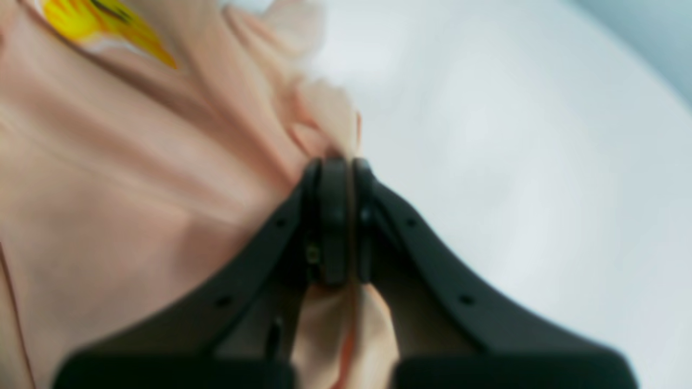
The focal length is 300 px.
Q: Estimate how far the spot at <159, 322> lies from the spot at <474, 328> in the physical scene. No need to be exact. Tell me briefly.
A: I'd say 6 cm.
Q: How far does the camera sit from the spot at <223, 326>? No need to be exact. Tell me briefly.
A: Depth: 5 cm.
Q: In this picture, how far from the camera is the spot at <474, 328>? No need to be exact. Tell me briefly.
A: Depth: 5 cm.
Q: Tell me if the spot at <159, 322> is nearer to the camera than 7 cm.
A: Yes.
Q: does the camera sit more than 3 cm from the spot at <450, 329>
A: Yes.
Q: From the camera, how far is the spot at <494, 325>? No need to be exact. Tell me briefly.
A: Its depth is about 5 cm.
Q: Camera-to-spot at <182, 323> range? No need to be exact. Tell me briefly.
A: It's 5 cm away.
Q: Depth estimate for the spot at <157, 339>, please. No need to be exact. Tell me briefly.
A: Its depth is about 5 cm.
